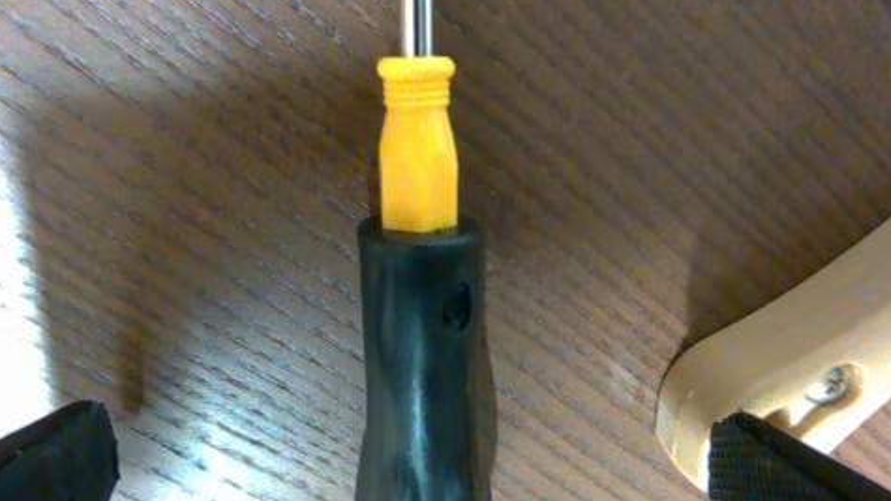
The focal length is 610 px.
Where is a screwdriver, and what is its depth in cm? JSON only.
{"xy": [422, 500], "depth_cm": 9.2}
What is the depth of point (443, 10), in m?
0.09
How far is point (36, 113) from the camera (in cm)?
8.6
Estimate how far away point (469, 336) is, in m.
0.09
